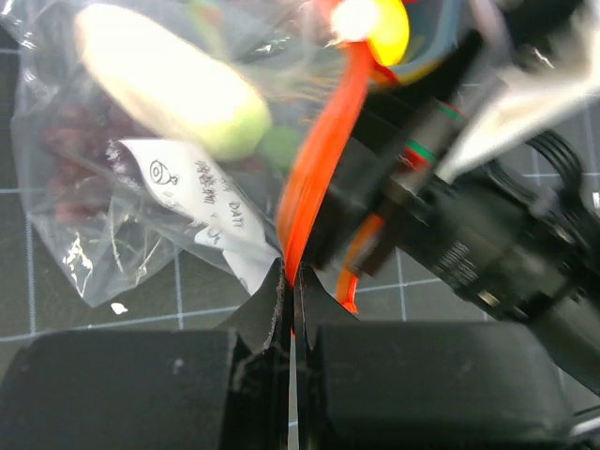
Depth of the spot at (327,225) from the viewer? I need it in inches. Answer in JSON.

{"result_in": 4.9}

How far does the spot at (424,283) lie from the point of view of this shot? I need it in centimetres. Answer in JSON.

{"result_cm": 37.9}

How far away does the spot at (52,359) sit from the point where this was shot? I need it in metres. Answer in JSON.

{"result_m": 0.032}

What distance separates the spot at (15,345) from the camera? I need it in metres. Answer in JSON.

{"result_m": 0.263}

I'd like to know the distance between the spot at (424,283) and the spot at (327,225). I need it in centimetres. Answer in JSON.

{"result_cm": 28.7}

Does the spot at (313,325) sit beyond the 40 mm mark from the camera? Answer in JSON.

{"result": true}

